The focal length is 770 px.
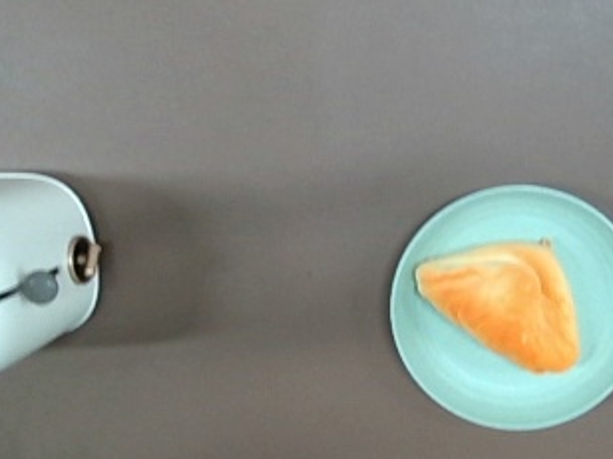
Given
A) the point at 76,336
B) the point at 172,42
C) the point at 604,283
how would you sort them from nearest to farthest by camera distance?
the point at 604,283 → the point at 172,42 → the point at 76,336

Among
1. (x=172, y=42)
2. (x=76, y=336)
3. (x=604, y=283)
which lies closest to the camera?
(x=604, y=283)

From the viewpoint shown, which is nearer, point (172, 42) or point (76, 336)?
point (172, 42)

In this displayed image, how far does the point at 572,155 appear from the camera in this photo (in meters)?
0.575

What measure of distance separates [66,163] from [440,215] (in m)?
0.311

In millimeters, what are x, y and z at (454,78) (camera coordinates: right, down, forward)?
(115, -117, 581)

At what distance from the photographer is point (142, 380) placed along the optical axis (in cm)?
68.4

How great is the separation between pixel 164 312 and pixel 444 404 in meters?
0.247

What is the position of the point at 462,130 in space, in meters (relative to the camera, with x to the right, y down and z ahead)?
(0.122, -0.078, 0.588)

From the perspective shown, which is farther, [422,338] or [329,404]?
[329,404]

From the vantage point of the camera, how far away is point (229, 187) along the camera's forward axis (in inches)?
24.96

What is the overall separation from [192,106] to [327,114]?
0.109 m

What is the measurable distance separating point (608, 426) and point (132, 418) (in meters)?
0.408

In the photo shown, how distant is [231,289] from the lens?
65.1cm

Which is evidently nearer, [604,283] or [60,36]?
[604,283]

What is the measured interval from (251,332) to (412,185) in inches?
7.28

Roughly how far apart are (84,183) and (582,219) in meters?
0.404

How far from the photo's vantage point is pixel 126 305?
673mm

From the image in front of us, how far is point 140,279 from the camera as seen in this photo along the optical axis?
26.20 inches

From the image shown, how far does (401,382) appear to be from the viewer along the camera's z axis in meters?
0.638

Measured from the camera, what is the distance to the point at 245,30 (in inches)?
23.88

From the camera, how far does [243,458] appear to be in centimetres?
68.0

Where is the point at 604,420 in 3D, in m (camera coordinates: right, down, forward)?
(0.246, 0.159, 0.610)
